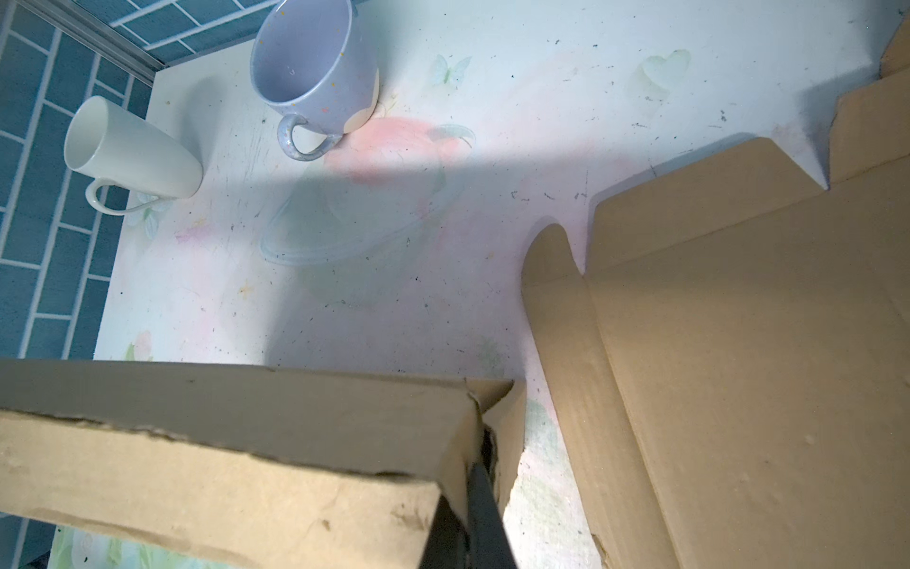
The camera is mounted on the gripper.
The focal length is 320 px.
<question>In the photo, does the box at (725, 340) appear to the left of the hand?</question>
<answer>no</answer>
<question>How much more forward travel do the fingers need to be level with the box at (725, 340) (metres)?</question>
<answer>0.119 metres</answer>
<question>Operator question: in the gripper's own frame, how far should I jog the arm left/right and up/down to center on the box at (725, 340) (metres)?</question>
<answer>right by 0.180 metres, then down by 0.034 metres</answer>
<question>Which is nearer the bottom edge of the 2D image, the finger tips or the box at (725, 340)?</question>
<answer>the finger tips</answer>
